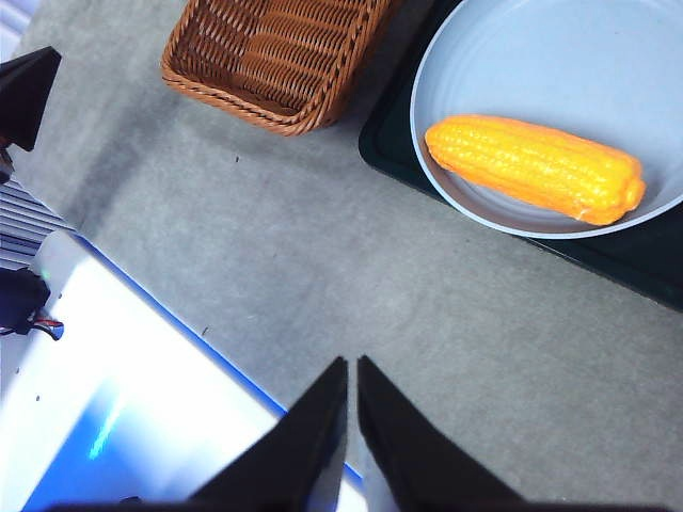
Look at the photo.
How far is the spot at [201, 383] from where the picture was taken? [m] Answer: Roughly 0.398 m.
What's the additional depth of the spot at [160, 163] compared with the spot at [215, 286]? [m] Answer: Looks like 0.067 m.
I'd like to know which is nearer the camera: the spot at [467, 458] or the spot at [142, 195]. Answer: The spot at [467, 458] is closer to the camera.
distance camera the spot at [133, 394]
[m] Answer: It's roughly 0.427 m from the lens.
